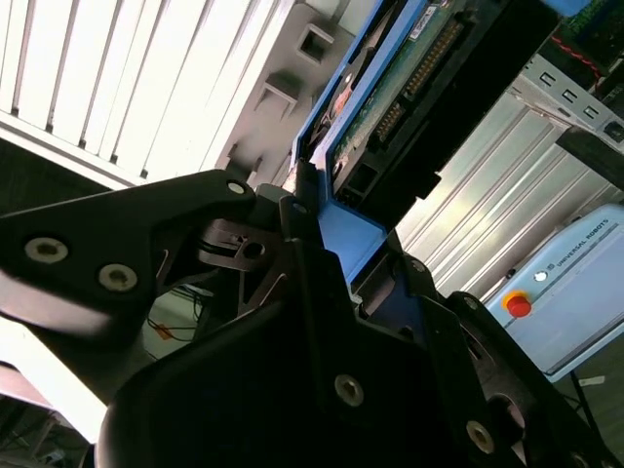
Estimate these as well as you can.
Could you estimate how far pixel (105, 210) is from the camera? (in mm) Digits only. 81
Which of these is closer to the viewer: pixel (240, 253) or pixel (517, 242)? pixel (240, 253)
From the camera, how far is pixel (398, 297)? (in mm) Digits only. 116
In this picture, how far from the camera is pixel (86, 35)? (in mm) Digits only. 408
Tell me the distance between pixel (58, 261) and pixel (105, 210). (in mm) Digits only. 18
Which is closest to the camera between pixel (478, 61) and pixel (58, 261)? pixel (58, 261)
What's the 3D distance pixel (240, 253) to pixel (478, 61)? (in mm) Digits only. 83
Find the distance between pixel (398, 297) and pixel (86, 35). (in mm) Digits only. 457
